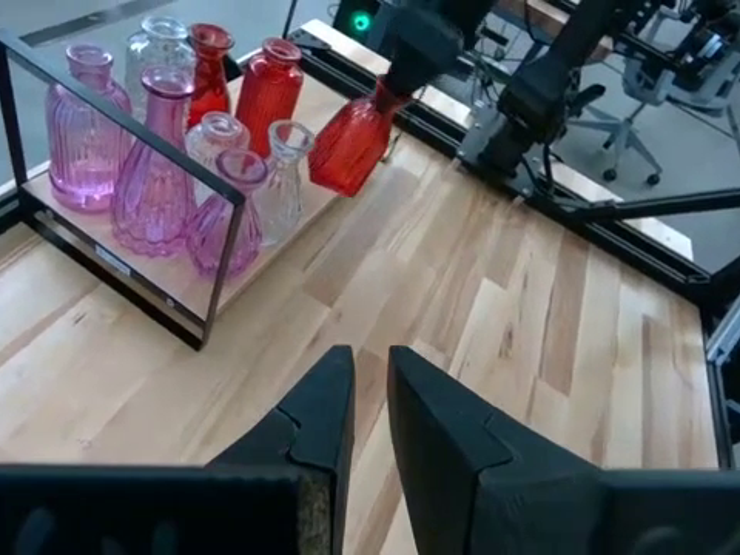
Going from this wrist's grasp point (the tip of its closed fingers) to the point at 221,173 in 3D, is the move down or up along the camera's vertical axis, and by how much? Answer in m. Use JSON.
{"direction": "up", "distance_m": 0.091}

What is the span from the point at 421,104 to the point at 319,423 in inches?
31.44

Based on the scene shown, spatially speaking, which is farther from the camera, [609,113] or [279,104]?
[609,113]

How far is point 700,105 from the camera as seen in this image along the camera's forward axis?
2.846 m

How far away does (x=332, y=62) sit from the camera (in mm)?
791

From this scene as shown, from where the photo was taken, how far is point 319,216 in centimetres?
53.4

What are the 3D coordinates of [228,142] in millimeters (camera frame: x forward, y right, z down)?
(411, -119, -113)

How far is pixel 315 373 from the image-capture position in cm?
8.9

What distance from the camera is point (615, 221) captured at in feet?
2.433

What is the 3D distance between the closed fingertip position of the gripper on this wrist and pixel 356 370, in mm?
362

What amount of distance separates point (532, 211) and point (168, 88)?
583mm

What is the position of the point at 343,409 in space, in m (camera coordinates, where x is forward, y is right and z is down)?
(0.075, -0.004, 0.020)

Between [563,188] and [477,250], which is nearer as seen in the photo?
[477,250]

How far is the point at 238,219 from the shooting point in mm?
302

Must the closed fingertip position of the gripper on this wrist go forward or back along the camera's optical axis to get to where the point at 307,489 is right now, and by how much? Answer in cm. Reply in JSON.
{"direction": "back", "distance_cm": 7.3}

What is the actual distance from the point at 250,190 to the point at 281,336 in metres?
0.160

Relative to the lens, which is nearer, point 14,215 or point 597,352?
point 14,215

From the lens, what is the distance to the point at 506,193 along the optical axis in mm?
767

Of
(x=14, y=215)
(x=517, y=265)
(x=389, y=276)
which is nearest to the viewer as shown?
(x=14, y=215)

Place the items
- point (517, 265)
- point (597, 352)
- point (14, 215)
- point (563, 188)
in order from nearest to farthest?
1. point (14, 215)
2. point (597, 352)
3. point (517, 265)
4. point (563, 188)

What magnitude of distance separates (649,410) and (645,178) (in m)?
2.923

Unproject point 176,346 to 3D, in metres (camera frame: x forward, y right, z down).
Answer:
(0.409, -0.164, 0.058)

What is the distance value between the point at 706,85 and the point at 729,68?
0.369ft

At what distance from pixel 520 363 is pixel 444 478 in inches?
20.04

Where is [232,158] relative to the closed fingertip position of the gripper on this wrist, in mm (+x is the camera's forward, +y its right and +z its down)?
(237, -99, -104)

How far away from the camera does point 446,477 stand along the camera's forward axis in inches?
2.82

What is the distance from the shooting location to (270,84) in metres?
0.431
